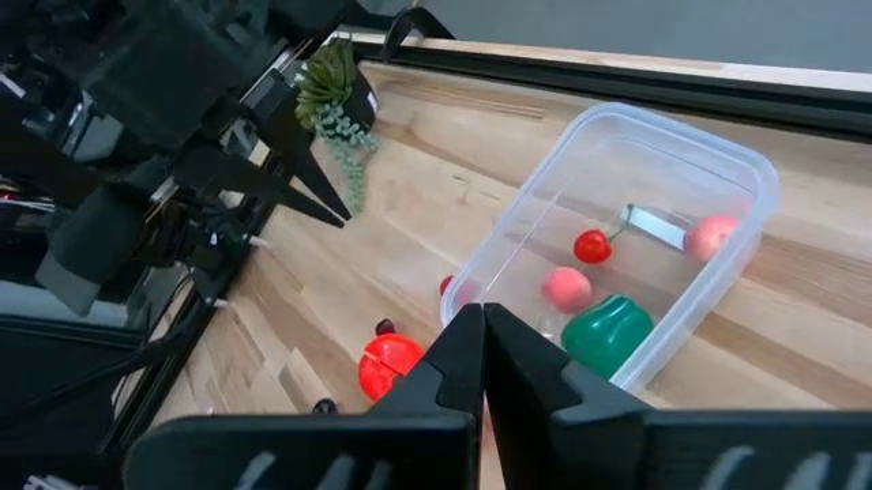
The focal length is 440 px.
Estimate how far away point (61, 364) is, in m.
2.589
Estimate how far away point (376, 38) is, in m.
0.617
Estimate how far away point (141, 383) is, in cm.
69.8
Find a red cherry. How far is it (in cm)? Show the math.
Location: (592, 249)
Endpoints: (574, 247), (611, 247)
Size in the image = 611 - 574 = 37 px
True size: about 2.5 cm
Depth = focal length * true size / size in the image = 440 * 2.5 / 37 = 29.7 cm
